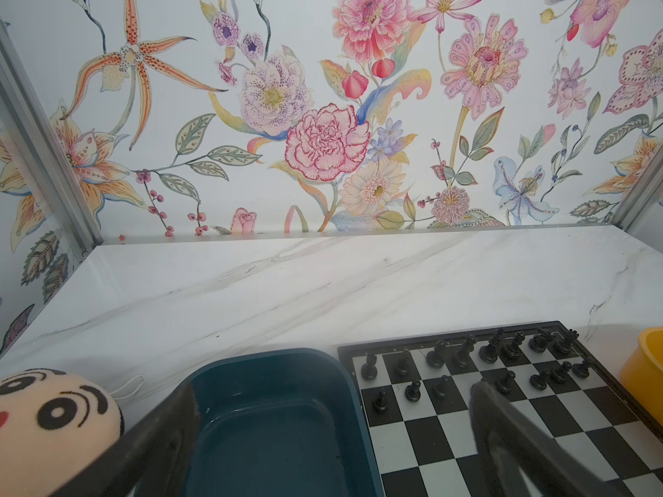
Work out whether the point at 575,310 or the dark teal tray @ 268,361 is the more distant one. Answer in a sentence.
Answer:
The farther one is the point at 575,310.
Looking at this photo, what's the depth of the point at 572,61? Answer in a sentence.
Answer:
I'd say 19.5 inches.
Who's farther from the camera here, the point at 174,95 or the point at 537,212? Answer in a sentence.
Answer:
The point at 537,212 is further away.
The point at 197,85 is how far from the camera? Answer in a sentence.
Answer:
It's 17.0 inches away.
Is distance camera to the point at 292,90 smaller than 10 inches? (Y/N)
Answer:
N
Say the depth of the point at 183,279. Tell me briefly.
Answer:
Approximately 17.4 inches.
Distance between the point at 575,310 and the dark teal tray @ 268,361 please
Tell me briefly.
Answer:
Best guess: 18.7 inches.
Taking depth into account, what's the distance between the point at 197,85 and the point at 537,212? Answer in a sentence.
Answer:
That's roughly 30.4 inches.
